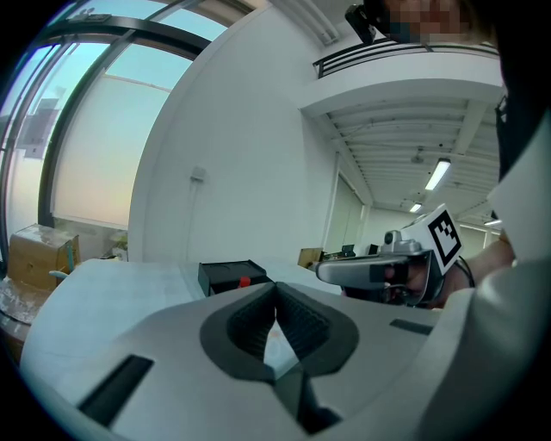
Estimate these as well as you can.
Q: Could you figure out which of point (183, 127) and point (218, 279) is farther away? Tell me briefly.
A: Point (183, 127).
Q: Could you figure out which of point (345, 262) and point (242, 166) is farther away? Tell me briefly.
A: Point (242, 166).
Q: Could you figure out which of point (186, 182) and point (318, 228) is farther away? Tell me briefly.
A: Point (318, 228).
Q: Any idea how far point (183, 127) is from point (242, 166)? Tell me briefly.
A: Somewhere around 49.0 cm.
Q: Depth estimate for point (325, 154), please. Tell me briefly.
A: 175.5 cm from the camera.
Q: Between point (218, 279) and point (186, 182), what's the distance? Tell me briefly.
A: Looks like 64.9 cm.
